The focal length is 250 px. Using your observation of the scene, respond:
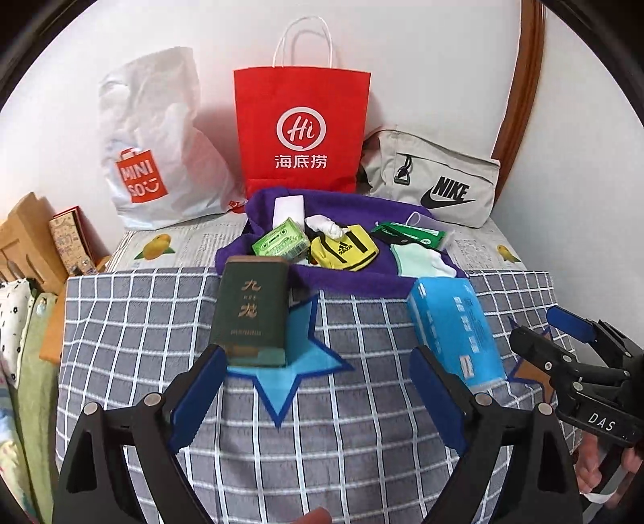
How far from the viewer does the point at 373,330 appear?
0.309m

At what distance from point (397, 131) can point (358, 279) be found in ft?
1.067

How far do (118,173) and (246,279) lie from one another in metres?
0.315

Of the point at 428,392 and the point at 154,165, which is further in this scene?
the point at 154,165

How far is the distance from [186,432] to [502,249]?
640 mm

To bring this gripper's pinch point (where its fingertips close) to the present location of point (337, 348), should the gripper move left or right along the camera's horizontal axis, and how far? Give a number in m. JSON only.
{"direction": "right", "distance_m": 0.025}

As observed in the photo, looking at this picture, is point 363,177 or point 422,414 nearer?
point 422,414

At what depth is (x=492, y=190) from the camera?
45.5 centimetres

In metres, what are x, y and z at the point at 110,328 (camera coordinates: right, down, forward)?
(-0.307, 0.072, 0.266)

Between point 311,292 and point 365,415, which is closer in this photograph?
point 365,415

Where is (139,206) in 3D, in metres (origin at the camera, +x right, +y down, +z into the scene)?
(-0.320, -0.131, 0.345)

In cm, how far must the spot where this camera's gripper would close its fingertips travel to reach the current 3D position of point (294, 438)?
15.6

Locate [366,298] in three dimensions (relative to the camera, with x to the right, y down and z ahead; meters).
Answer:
(0.069, 0.026, 0.341)

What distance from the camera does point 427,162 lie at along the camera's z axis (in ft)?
1.386

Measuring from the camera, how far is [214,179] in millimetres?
392

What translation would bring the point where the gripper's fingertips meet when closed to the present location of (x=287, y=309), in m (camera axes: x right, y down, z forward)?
(-0.033, -0.002, 0.139)

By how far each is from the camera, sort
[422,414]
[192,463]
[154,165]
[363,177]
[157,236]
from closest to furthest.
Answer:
[192,463]
[422,414]
[154,165]
[157,236]
[363,177]

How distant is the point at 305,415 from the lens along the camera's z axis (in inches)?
9.27

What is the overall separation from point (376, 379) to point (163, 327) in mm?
281

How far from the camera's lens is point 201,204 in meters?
0.398

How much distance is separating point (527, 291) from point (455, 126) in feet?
1.490

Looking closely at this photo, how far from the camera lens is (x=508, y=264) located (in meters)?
0.422

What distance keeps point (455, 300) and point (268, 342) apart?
0.229 m

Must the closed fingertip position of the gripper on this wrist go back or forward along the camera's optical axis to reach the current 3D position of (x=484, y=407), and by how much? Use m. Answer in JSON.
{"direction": "back", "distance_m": 0.069}

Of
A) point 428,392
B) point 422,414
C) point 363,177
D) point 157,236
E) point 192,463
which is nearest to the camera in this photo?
point 428,392

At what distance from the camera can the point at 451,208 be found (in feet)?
1.511

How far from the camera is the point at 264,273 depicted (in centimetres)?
27.9
